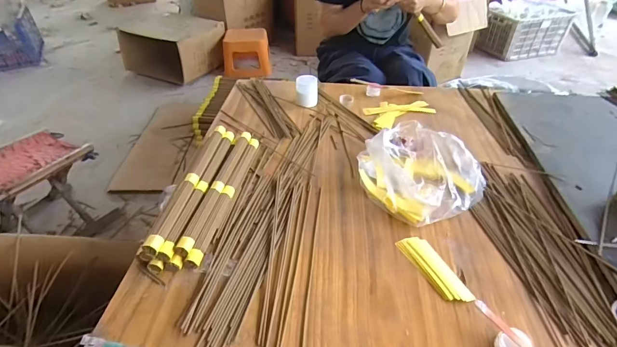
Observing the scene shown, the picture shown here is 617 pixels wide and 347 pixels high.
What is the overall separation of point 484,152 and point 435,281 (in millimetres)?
371

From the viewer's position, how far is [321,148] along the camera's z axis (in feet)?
2.465

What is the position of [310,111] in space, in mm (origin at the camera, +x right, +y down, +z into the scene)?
(4, -155, 867)

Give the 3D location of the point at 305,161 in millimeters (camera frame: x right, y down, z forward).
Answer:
(-7, -25, 719)

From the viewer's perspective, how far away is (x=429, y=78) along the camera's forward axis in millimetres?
1092

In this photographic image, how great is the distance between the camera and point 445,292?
0.488m

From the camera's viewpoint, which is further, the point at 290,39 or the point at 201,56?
the point at 290,39

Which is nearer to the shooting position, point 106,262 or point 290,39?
point 106,262

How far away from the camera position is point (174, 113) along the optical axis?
1616 mm

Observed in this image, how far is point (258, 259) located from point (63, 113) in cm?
126.5

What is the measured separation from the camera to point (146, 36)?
1.731 metres

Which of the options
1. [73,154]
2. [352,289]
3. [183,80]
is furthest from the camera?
[183,80]

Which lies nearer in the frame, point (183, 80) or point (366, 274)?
point (366, 274)

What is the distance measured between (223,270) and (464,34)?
1748 millimetres

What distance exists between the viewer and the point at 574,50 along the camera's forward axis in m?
2.241

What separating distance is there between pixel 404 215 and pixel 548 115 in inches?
22.62

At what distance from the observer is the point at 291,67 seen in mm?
2061

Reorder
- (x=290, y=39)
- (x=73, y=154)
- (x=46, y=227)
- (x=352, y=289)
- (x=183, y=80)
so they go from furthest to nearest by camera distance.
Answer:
(x=290, y=39)
(x=183, y=80)
(x=46, y=227)
(x=73, y=154)
(x=352, y=289)

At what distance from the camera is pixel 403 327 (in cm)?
45.7

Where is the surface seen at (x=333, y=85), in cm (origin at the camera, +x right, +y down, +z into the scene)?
(7.0, -24.8, 96.9)

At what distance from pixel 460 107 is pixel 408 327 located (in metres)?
0.622

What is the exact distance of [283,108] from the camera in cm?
87.7

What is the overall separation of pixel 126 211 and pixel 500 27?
2.278m
